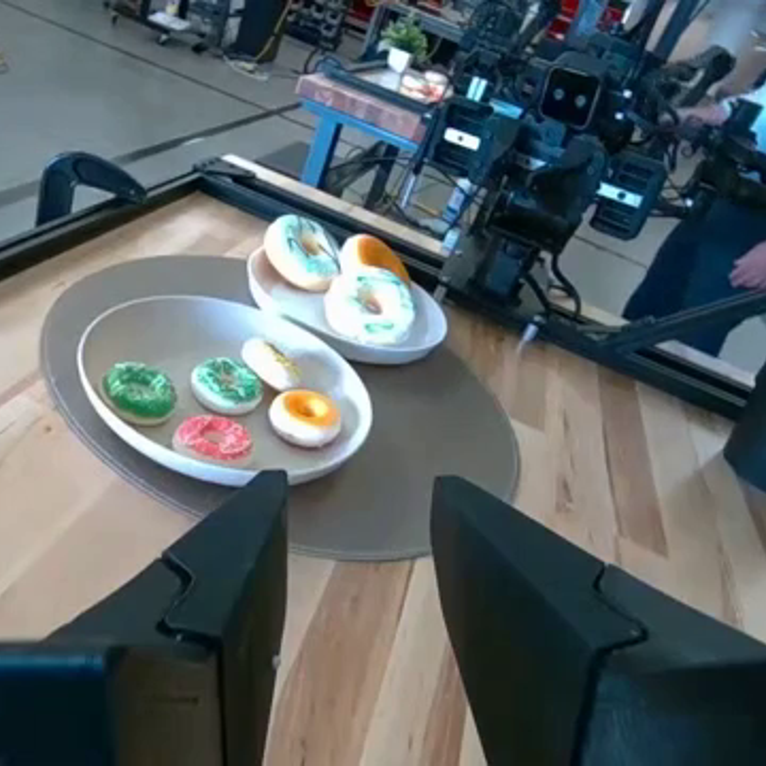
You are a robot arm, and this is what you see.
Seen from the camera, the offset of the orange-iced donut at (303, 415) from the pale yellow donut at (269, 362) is 2.4cm right, 3.7cm down and 2.2cm back.
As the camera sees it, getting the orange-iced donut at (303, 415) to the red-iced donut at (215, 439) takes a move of 5.2cm left, 1.2cm down and 5.1cm back.
